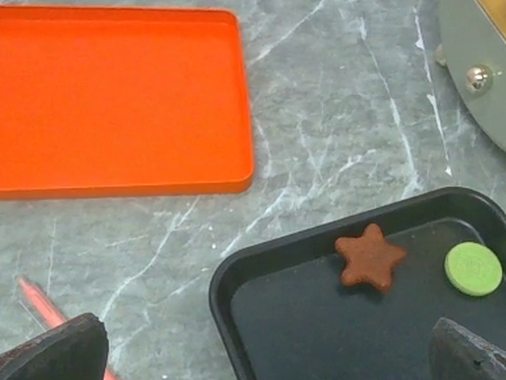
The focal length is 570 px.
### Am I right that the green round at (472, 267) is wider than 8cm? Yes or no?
no

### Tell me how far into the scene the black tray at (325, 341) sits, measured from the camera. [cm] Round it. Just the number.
40

